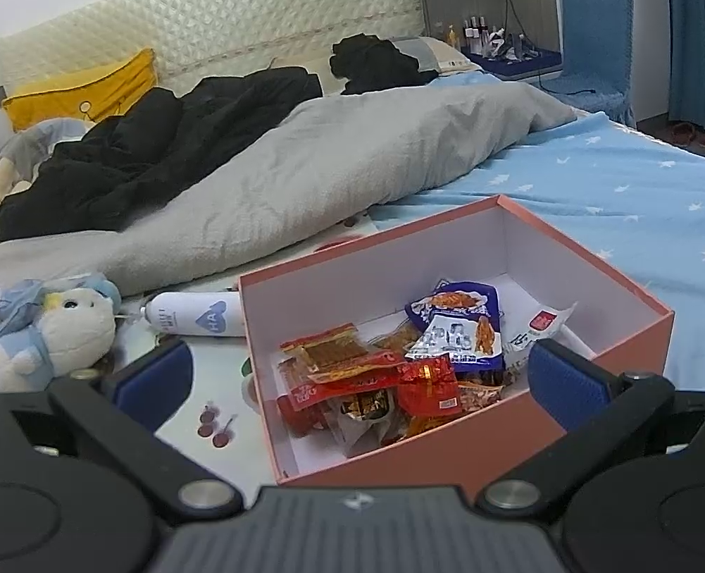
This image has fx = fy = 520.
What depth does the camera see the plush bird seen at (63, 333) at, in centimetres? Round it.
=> 61cm
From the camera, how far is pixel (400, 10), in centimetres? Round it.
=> 200cm
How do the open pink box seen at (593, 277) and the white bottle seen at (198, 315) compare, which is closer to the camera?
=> the open pink box
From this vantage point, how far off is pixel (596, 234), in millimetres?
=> 703mm
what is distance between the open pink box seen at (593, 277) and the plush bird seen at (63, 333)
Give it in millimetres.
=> 635mm
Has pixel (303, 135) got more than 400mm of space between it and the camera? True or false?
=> true
